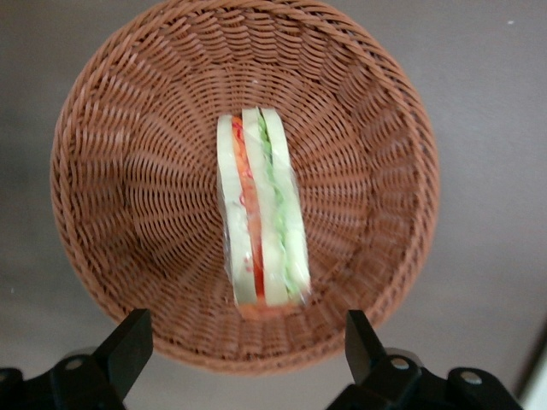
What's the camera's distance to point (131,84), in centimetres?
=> About 25.8 centimetres.
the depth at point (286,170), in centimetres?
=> About 21.9 centimetres.
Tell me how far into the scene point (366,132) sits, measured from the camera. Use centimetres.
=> About 27.0 centimetres.
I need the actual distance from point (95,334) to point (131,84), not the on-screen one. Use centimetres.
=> About 24.9 centimetres.
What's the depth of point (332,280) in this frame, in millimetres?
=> About 298 millimetres.
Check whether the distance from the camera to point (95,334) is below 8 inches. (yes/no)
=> No.
